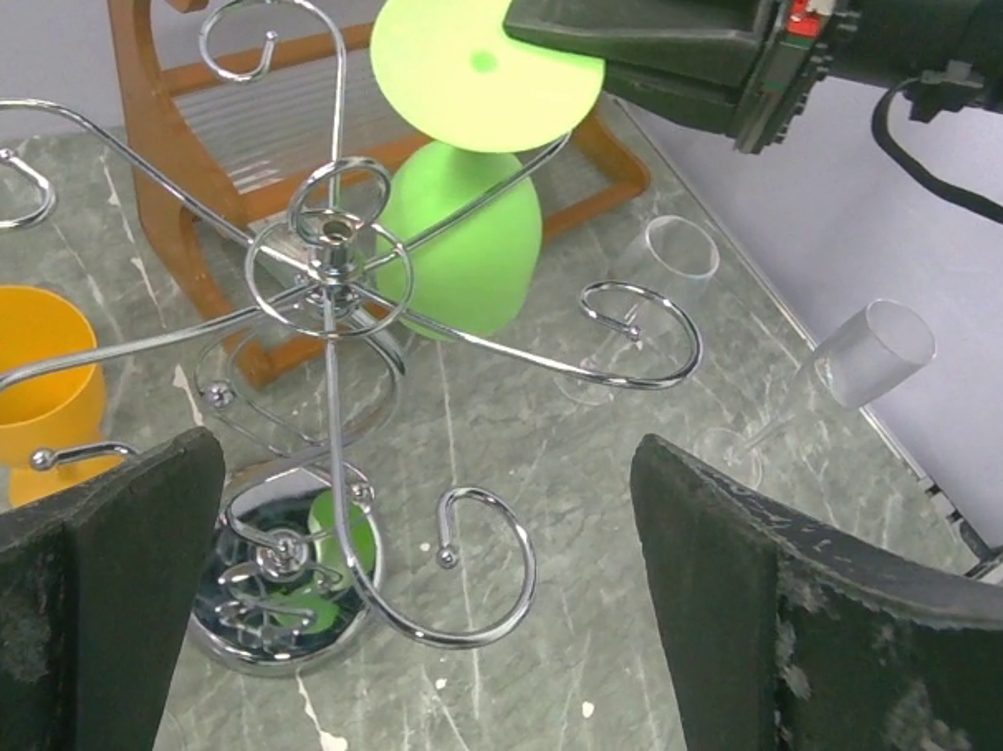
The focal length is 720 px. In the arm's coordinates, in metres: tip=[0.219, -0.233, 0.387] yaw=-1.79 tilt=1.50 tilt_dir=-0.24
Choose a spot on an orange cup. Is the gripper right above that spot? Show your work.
Orange cup: at (10, 325)
Where the gripper would land: (284, 717)
Error right in the picture ≈ -0.184 m
Error up in the picture ≈ 0.166 m
Picture right, in the arm's axes = (cos(yaw), sin(yaw)) = (cos(-1.79), sin(-1.79)) = (-0.217, -0.976)
Picture up, in the arm's axes = (-sin(yaw), cos(yaw)) = (0.976, -0.217)
Move = error right × picture right + error up × picture up = -0.184 × (-0.217, -0.976) + 0.166 × (0.976, -0.217) = (0.202, 0.144) m
Target = tip + move = (0.219, -0.233) + (0.202, 0.144) = (0.421, -0.089) m
Length of the move = √(0.202² + 0.144²) = 0.248 m
Lined up (within 0.02 m)? 0.248 ≥ 0.02, so no
